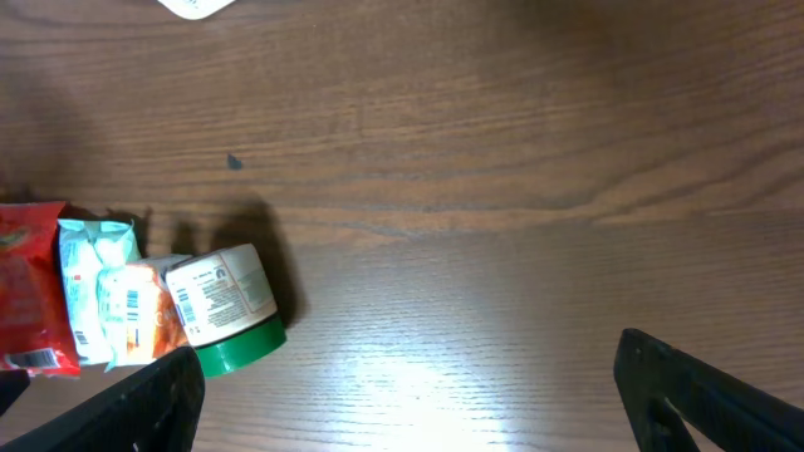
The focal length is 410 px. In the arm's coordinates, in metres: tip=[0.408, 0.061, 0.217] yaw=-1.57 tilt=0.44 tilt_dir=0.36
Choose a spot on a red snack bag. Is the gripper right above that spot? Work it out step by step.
Red snack bag: at (38, 345)
Where the gripper would land: (446, 265)
Gap right in the image: about -0.349 m
Gap up in the image: about -0.076 m
Image right, in the arm's axes = (cos(yaw), sin(yaw)) = (cos(-1.57), sin(-1.57)) = (0.001, -1.000)
Image up, in the arm's axes = (-sin(yaw), cos(yaw)) = (1.000, 0.001)
Move = gap right * image right + gap up * image up = -0.349 * (0.001, -1.000) + (-0.076) * (1.000, 0.001) = (-0.076, 0.349) m
New position = tip + move = (0.408, 0.061) + (-0.076, 0.349) = (0.332, 0.410) m
Distance to move = sqrt((-0.076)^2 + 0.349^2) = 0.357 m
Lined up (within 0.02 m)? 0.357 >= 0.02, so no
